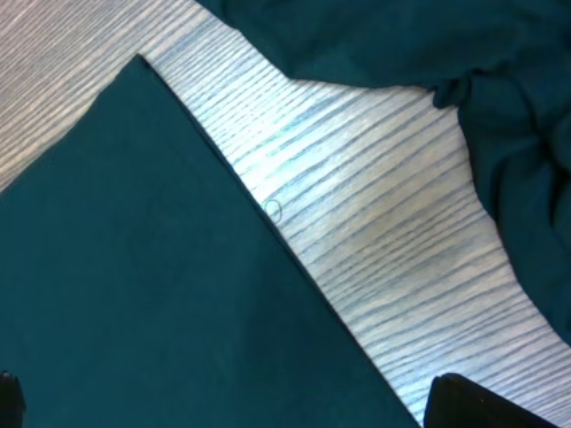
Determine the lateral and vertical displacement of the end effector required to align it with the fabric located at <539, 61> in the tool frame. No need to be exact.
0.16 meters to the right / 0.06 meters up
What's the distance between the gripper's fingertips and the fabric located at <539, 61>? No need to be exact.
0.24 meters
